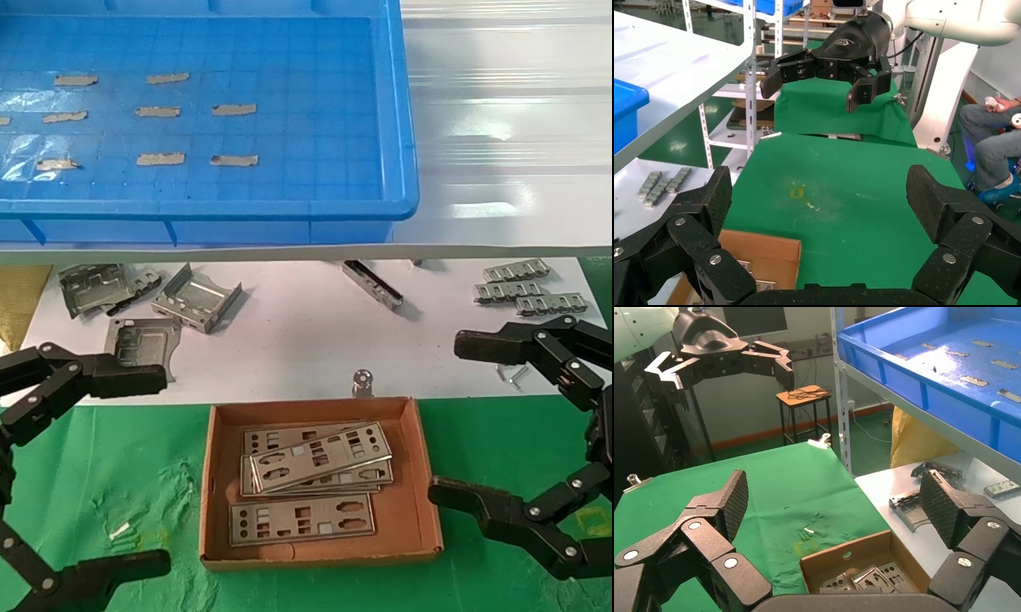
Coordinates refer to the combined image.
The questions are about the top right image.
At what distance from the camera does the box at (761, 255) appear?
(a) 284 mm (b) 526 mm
b
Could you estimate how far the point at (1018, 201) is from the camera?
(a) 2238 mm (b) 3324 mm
a
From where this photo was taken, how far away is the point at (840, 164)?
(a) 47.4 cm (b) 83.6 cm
b
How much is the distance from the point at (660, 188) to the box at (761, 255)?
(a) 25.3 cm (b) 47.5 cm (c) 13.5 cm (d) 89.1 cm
b
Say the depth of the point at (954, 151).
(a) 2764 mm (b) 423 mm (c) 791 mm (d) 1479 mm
a
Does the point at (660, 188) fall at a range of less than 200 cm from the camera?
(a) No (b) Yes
b
